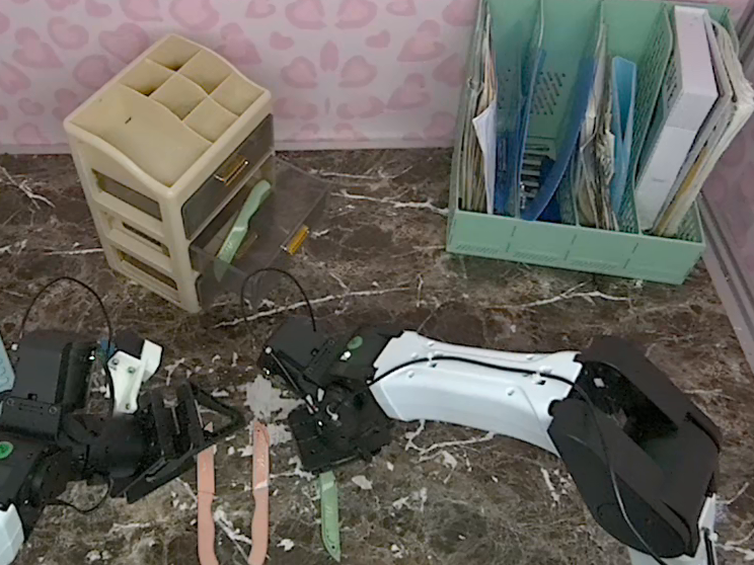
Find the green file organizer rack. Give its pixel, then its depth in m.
(587, 123), 0.952 m
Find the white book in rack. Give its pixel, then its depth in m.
(707, 93), 0.925 m
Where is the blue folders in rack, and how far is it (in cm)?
(518, 98), 98.6 cm
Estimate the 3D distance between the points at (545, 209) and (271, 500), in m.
0.513
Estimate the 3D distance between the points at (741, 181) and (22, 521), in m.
1.105
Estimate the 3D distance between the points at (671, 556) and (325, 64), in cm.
82.3
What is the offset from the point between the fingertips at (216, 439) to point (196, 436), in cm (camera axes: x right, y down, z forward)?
-0.8, -3.3, -9.9
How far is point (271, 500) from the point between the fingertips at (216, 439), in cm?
15.4
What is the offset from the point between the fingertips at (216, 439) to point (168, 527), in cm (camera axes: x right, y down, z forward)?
-6.3, 12.6, 9.0
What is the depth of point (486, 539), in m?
0.848
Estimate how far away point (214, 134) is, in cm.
90.6
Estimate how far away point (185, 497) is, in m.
0.878
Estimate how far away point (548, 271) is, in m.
1.081
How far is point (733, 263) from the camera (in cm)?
113.5
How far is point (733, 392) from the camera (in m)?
0.956
